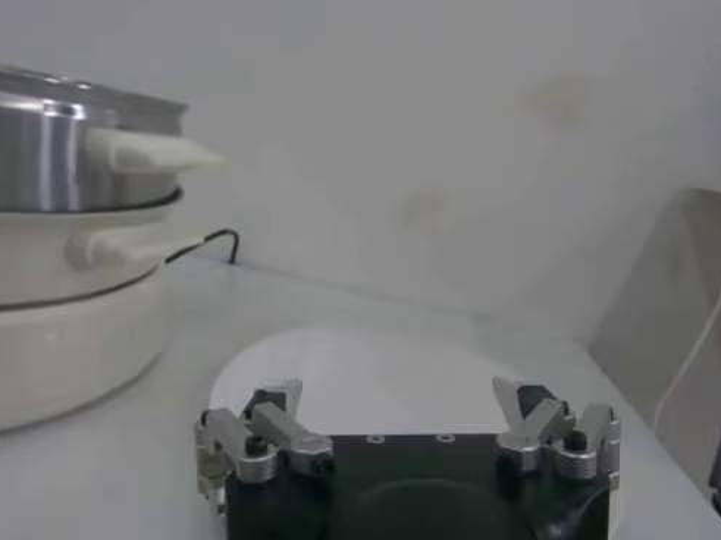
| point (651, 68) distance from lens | 0.621m |
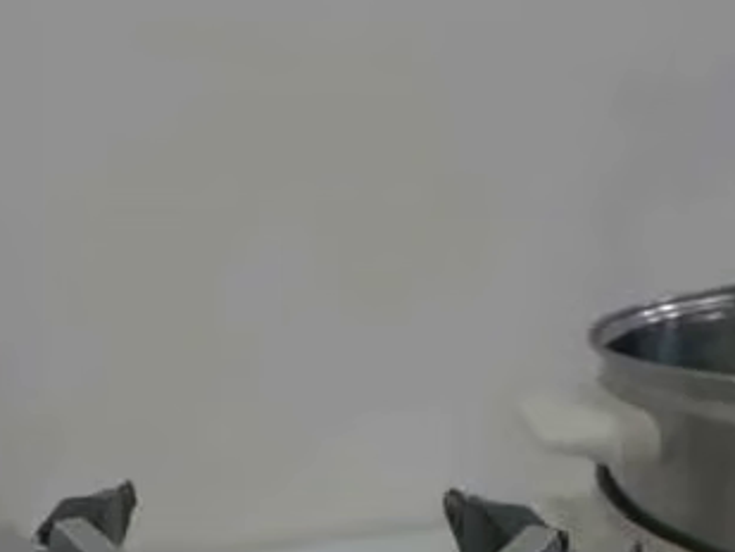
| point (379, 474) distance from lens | 0.721m |
